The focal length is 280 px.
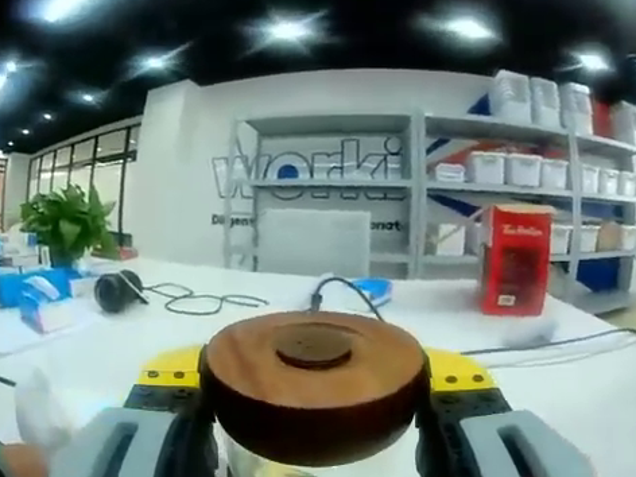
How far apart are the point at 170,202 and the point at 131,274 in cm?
258.9

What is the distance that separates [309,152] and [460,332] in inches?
98.14

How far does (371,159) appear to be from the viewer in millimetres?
2641

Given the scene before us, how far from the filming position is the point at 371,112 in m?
2.061

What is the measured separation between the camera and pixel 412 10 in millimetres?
1781

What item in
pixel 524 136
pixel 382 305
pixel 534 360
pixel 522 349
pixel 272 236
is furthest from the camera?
pixel 524 136

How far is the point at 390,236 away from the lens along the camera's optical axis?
103.71 inches

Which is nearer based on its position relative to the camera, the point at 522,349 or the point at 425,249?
the point at 522,349

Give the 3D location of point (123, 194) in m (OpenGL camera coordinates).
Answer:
(-3.027, 0.612, -3.640)

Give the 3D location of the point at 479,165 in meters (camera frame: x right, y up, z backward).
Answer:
(1.236, 0.544, -1.886)

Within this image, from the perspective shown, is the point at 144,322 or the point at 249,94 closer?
the point at 144,322

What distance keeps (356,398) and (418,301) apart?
2.416ft

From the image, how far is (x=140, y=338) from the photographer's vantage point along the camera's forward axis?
0.425m

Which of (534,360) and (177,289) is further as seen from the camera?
(177,289)

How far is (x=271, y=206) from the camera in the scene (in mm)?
2797

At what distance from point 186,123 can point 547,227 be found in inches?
133.51

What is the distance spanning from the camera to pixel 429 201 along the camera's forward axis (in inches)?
99.65

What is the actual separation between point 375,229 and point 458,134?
1.220 meters

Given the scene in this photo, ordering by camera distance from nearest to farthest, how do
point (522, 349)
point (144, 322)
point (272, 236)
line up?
point (522, 349)
point (144, 322)
point (272, 236)

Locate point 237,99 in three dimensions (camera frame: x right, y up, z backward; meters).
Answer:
(-0.926, 1.571, -2.878)

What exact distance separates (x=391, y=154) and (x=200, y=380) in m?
2.769

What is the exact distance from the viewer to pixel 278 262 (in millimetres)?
1199

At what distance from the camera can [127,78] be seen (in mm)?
2609
